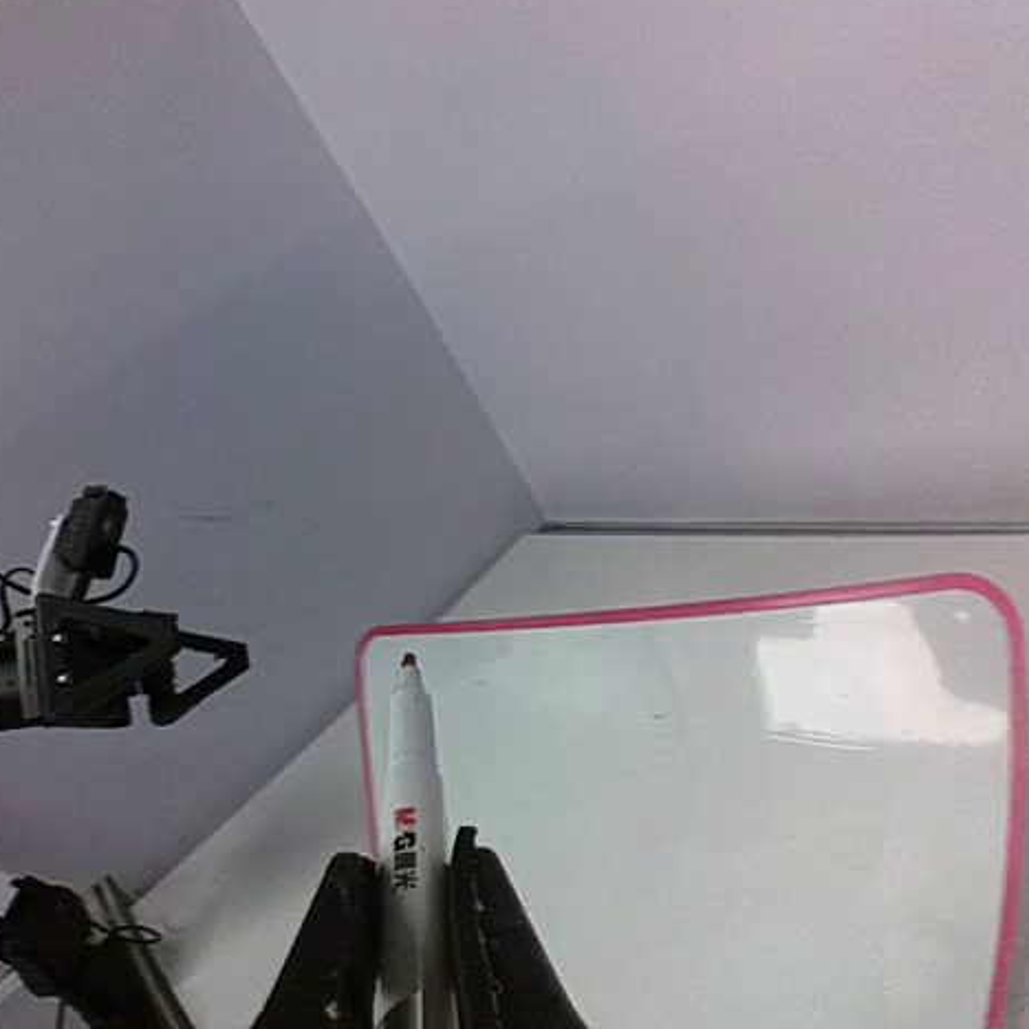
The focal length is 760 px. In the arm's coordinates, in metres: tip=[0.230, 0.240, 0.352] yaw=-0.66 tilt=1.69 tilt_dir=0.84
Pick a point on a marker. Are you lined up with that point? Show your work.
Marker: pixel (408, 820)
Where the gripper would land if lowered straight down: (427, 877)
Error right in the image ≈ 0.003 m
Error up in the image ≈ 0.001 m
Image right, in the arm's axes = (cos(yaw), sin(yaw)) = (cos(-0.66), sin(-0.66)) = (0.790, -0.613)
Image up, in the arm's axes = (-sin(yaw), cos(yaw)) = (0.613, 0.790)
Move = error right × image right + error up × image up = 0.003 × (0.790, -0.613) + 0.001 × (0.613, 0.790) = (0.003, -0.001) m
Target = tip + move = (0.230, 0.240) + (0.003, -0.001) = (0.233, 0.239) m
Distance to move = √(0.003² + (-0.001)²) = 0.003 m
Lined up (within 0.02 m)? 0.003 < 0.02, so yes
